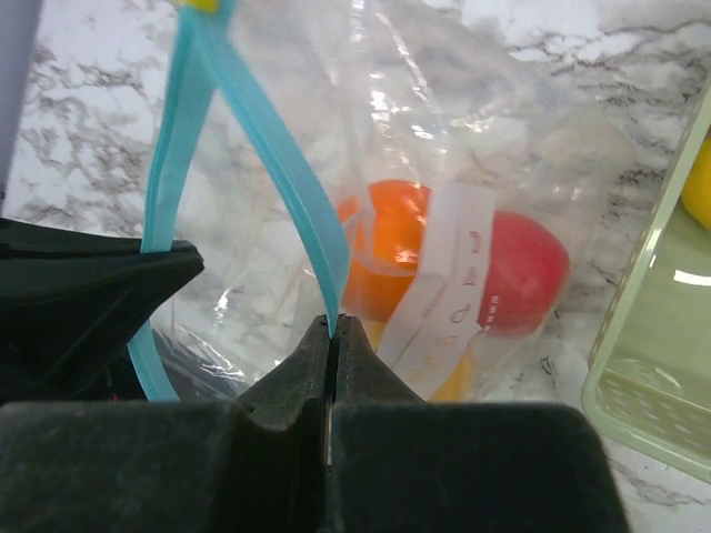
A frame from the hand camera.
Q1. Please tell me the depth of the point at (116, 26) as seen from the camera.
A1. 44.5 centimeters.

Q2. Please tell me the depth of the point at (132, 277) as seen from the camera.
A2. 17.2 centimeters.

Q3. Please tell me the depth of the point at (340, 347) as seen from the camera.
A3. 11.1 centimeters.

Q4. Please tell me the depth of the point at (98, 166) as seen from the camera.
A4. 46.0 centimeters.

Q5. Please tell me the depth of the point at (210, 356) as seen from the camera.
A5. 40.6 centimeters.

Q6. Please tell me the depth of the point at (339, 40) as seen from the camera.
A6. 34.8 centimeters.

